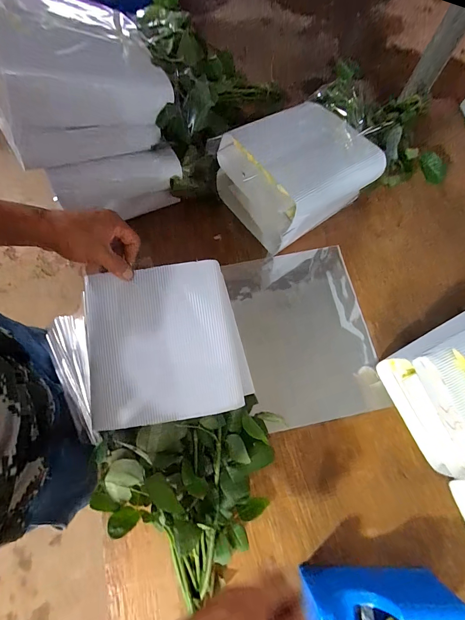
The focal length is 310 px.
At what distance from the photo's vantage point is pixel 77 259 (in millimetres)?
383

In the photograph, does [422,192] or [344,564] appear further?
[422,192]

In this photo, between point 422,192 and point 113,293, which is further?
point 422,192

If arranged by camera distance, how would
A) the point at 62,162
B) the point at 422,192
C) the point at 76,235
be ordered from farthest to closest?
the point at 422,192, the point at 62,162, the point at 76,235

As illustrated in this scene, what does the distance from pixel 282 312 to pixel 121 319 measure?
1.363 ft

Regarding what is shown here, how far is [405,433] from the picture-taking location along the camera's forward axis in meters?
0.523

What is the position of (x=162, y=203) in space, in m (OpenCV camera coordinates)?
(-0.142, -0.214, 0.625)

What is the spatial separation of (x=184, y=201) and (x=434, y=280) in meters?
0.528

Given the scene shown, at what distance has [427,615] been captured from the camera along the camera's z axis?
38.3 cm

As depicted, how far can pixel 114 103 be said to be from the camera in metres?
0.416

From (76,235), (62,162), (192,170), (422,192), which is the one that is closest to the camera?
(76,235)

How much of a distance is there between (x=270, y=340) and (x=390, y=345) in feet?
0.897

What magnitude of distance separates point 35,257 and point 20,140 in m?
1.066

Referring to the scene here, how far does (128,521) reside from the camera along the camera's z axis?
0.437 meters

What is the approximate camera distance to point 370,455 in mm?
515

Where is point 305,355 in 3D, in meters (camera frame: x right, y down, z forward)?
(0.171, 0.107, 0.729)

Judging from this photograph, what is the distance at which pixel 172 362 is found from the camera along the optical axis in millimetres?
437

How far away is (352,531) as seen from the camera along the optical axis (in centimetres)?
48.4

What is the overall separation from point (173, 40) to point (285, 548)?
796mm

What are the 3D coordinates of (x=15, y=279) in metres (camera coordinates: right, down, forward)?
(-0.927, -0.131, 1.328)

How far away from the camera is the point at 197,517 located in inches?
17.16

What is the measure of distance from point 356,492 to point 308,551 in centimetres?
11.5
